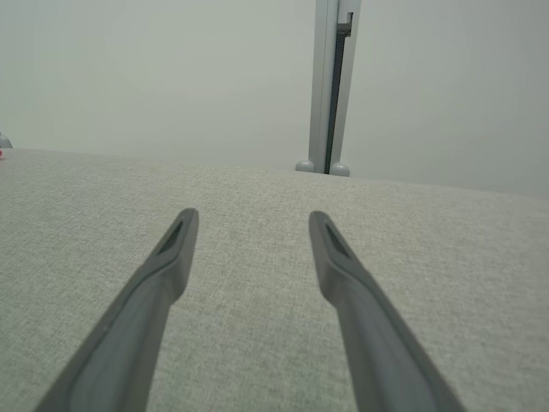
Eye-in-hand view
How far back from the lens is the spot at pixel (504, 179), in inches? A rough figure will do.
Around 20 inches
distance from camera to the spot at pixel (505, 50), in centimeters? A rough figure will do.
Around 40 centimeters
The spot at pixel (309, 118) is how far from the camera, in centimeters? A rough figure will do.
Around 54 centimeters
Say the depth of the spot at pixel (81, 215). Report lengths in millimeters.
Around 219 millimeters
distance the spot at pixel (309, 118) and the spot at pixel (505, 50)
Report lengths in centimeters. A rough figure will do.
Around 30 centimeters
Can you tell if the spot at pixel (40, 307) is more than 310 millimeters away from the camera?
No
